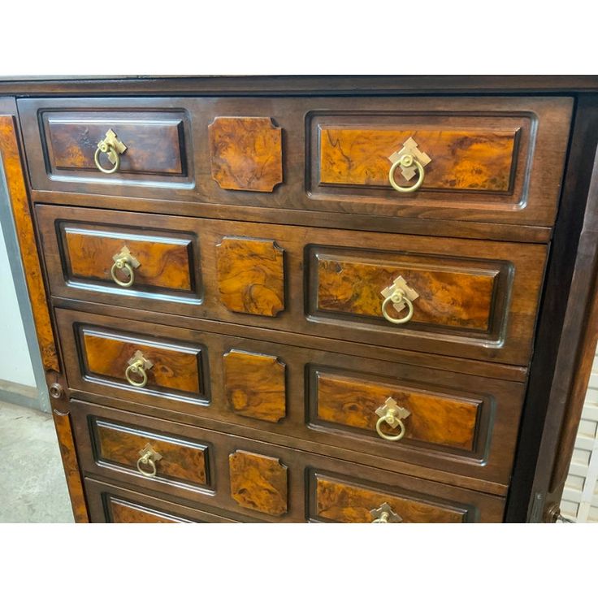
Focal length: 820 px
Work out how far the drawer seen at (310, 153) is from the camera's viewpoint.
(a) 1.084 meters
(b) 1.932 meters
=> (a)
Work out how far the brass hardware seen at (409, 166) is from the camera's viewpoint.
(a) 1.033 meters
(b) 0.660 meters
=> (a)
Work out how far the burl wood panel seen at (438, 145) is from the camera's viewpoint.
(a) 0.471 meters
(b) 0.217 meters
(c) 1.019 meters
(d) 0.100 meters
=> (c)
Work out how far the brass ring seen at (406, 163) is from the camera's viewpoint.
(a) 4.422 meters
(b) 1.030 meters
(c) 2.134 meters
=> (b)
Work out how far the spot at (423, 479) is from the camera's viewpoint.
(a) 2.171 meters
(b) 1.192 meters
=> (b)
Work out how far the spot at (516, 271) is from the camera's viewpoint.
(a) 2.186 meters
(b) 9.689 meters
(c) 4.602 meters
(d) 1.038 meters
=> (d)
